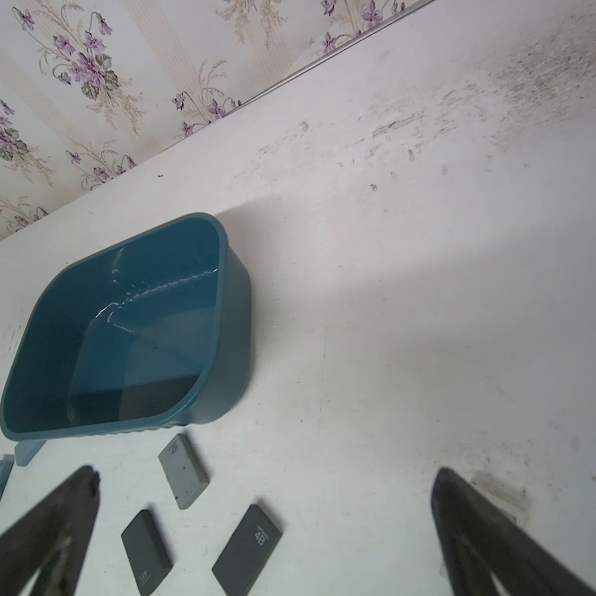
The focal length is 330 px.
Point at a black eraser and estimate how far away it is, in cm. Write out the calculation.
Pixel: (253, 541)
Opposite edges: (228, 542), (265, 563)
Span in pixels = sqrt((265 - 228)**2 + (563 - 542)**2) = 43 px
Real span ~ 2.7 cm
Distance from the camera = focal length * real span / span in pixels = 330 * 2.7 / 43 = 20.7 cm
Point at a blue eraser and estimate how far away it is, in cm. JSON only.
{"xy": [28, 452], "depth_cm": 35.4}
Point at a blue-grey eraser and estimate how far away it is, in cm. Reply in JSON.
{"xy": [2, 466], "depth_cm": 36.5}
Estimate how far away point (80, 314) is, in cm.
38.6
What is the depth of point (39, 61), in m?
0.46
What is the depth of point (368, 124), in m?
0.33
